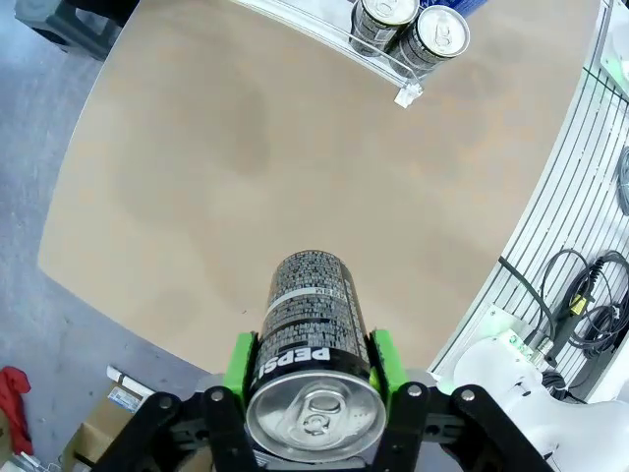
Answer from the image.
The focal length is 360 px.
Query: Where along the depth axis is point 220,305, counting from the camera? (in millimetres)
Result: I'd estimate 447 mm.
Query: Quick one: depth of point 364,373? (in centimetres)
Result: Close to 11.0 cm.
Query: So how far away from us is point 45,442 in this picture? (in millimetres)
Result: Close to 1519 mm.
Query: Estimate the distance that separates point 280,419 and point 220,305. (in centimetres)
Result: Roughly 35.9 cm in a straight line.
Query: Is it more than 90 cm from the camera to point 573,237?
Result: no
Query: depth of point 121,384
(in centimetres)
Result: About 141.2 cm.
